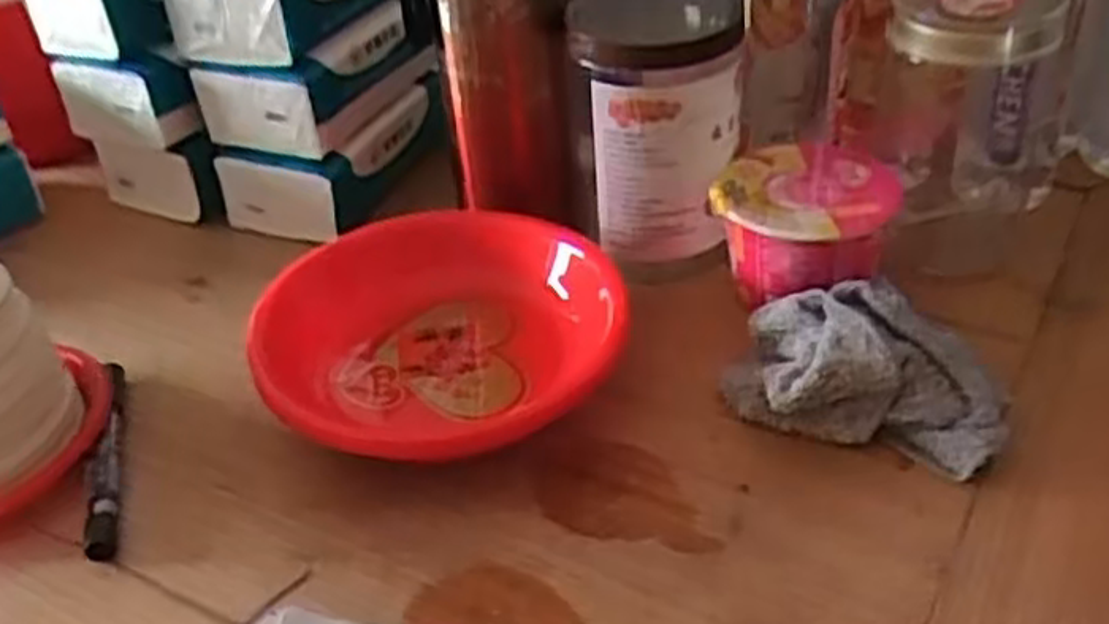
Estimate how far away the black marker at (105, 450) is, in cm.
54.5
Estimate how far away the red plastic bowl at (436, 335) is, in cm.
57.8
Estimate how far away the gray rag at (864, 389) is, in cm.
53.5
